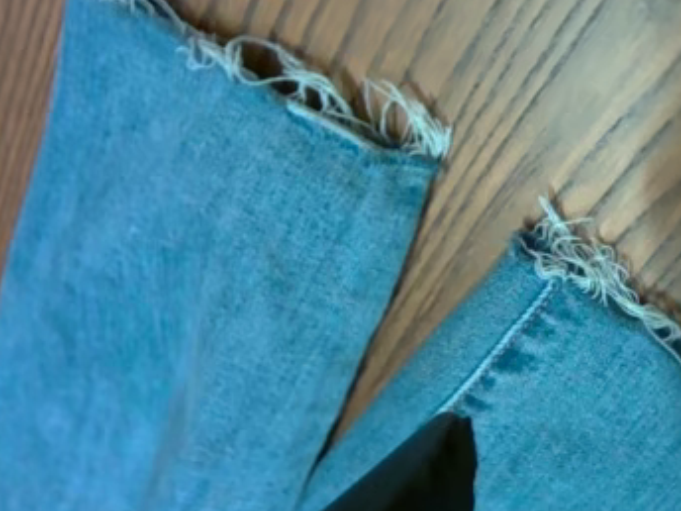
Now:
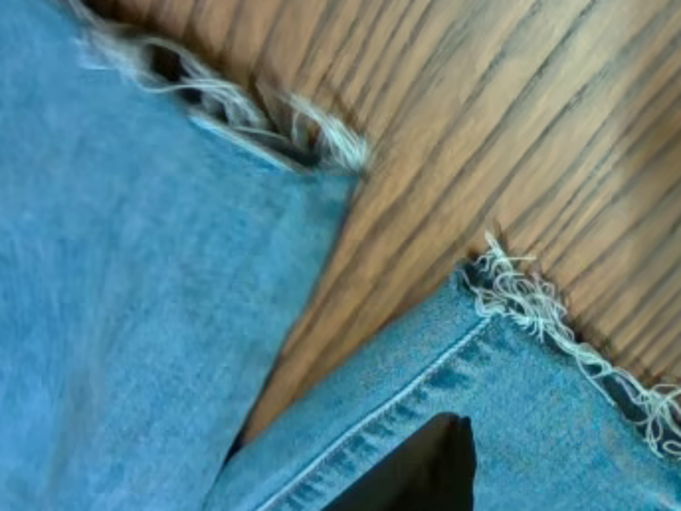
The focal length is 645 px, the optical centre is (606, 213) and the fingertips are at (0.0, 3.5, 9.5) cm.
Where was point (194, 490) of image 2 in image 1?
out of view
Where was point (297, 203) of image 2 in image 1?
[377, 184]
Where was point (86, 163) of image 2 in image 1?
[185, 166]
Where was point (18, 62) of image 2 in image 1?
[125, 89]
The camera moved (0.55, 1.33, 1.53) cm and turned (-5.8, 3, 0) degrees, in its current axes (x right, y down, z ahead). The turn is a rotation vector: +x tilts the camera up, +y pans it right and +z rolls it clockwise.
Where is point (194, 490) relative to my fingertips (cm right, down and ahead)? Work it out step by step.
In image 1: out of view, so can't triangulate
Depth by eye ≈ 23.0 cm
Right of the camera ≈ -14.9 cm
Down from the camera ≈ 10.0 cm
Offset = (right, down, depth) - fingertips = (-14.9, 10.0, 23.0) - (0.0, 3.5, 9.5) = (-14.9, 6.5, 13.5) cm
Between the fingers? no
